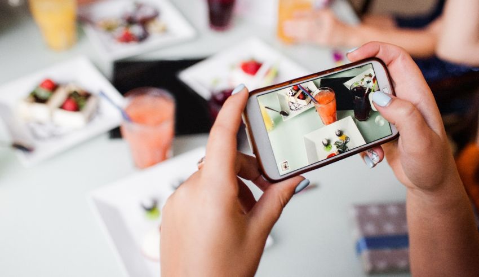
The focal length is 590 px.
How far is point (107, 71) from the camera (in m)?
0.870
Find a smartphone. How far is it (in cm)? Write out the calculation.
Location: (318, 118)
Edges: (251, 145), (393, 88)
Size in pixels = √((393 − 251)² + (145 − 88)²) = 153 px
True size ≈ 15.5 cm
Depth = focal length × true size / size in pixels = 590 × 15.5 / 153 = 59.8 cm
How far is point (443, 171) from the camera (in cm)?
59.8
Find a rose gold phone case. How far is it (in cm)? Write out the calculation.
Location: (302, 79)
Edges: (253, 150), (391, 80)
Size in pixels = √((391 − 253)² + (150 − 80)²) = 155 px
True size ≈ 15.7 cm
Depth = focal length × true size / size in pixels = 590 × 15.7 / 155 = 59.8 cm
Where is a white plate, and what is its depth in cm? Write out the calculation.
Location: (231, 57)
Edges: (178, 77), (308, 71)
Size in pixels = √((308 − 178)² + (77 − 71)²) = 130 px
True size ≈ 19.5 cm
Depth = focal length × true size / size in pixels = 590 × 19.5 / 130 = 88.5 cm
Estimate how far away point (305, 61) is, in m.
0.919
